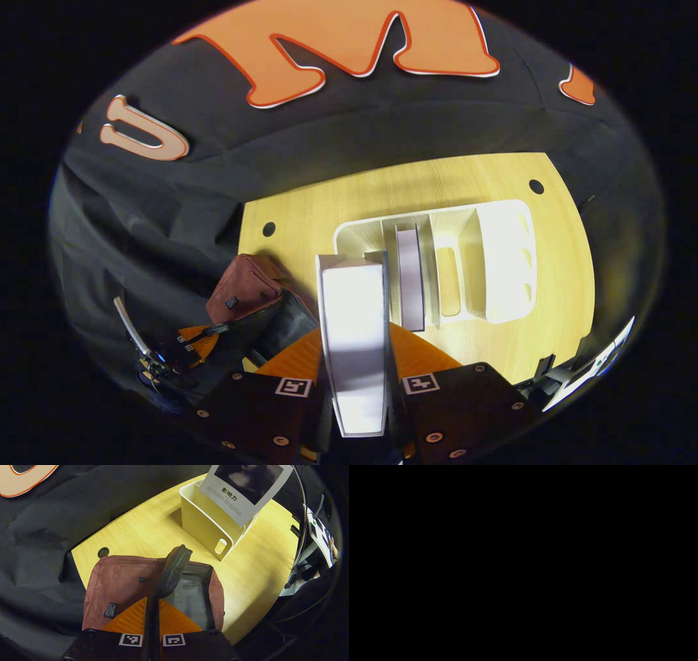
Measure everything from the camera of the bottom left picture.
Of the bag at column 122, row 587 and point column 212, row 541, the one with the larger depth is point column 212, row 541.
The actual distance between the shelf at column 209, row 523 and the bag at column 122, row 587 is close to 32.6 cm.
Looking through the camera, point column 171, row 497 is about 60.8 cm away.
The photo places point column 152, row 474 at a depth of 41.8 cm.
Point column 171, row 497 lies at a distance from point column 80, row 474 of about 48.8 cm.
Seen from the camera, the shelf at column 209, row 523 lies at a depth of 35.4 cm.
